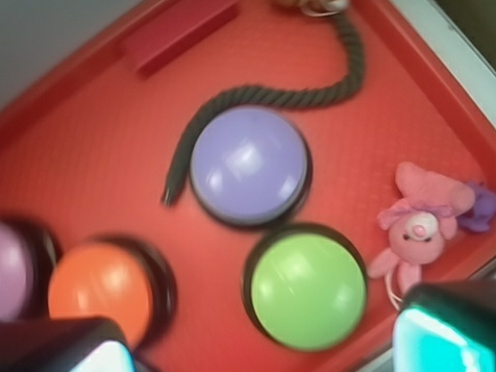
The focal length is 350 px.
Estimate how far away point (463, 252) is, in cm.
23.4
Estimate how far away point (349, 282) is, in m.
0.215
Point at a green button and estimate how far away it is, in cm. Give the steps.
Position in the image: (308, 283)
Endpoints: (308, 229), (308, 350)
Span in pixels = 350 - 229 = 121 px
Actual span ~ 7.6 cm
Depth = focal length * actual span / span in pixels = 350 * 7.6 / 121 = 22.0 cm
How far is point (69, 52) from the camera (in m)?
0.255
